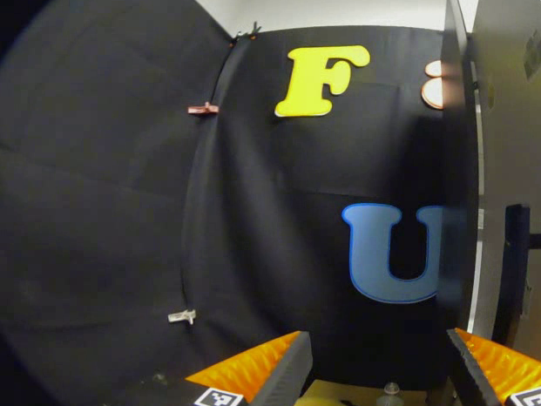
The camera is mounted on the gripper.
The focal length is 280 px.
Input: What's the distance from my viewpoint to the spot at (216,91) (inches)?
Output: ~36.0 in
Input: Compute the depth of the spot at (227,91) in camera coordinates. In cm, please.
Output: ~91.6 cm
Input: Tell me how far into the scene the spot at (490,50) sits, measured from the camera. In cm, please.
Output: ~22.1 cm
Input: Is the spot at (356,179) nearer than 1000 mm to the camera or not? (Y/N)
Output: Y
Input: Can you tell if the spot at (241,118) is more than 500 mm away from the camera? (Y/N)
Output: Y
